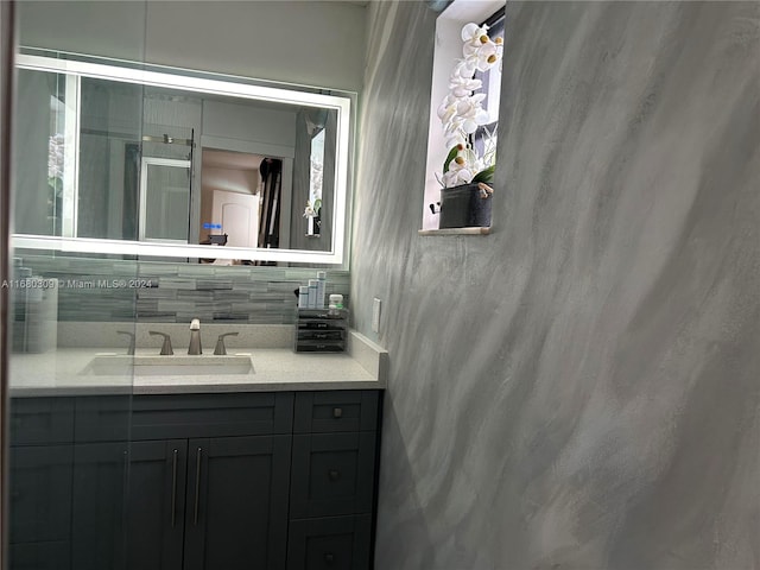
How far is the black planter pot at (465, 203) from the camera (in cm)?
145.4
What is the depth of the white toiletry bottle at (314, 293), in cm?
248.2
